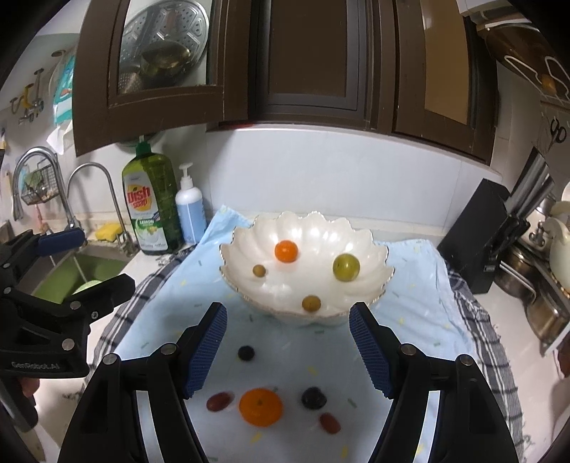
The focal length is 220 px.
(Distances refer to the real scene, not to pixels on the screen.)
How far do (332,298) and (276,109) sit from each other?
0.473 m

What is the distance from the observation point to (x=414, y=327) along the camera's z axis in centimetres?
29.2

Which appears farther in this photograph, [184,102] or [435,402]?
[184,102]

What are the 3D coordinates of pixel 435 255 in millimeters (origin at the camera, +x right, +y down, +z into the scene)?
(330, 24, 410)

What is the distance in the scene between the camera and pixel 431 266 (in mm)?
399

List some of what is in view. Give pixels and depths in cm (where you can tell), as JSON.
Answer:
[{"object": "light blue cloth", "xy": [410, 303], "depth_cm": 33.5}, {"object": "small orange fruit", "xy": [286, 251], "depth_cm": 41.0}, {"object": "checked towel", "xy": [481, 321]}, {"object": "black knife block", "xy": [477, 235]}, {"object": "white scalloped bowl", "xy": [371, 249], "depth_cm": 38.5}, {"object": "green fruit", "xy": [346, 267], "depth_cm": 35.7}]

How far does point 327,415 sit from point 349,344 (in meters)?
0.109

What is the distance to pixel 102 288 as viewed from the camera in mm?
89

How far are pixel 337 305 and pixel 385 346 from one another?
0.260 m

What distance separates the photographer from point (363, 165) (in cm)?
41.7

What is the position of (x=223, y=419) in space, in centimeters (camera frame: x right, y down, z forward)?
(-7.2, 19.5, 18.1)

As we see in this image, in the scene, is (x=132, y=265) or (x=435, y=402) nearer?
(x=435, y=402)

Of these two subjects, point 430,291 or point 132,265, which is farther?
point 132,265

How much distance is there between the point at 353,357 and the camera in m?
0.257

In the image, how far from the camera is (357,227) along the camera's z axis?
0.483 metres

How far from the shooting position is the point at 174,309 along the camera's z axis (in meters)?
0.309

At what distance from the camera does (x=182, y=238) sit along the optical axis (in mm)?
465

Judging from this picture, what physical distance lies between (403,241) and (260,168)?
14.38 inches
